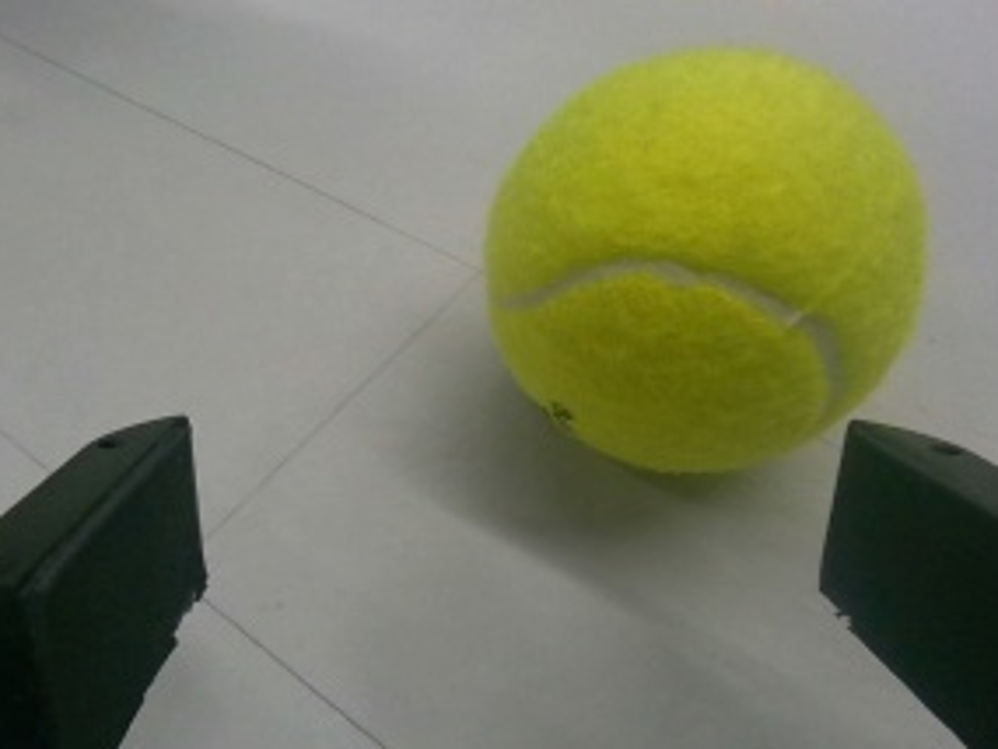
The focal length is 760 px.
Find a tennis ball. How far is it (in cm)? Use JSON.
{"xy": [705, 225], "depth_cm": 9.6}
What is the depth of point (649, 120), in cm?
10.1
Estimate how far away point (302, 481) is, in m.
0.142
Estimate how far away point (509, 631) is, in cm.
12.5
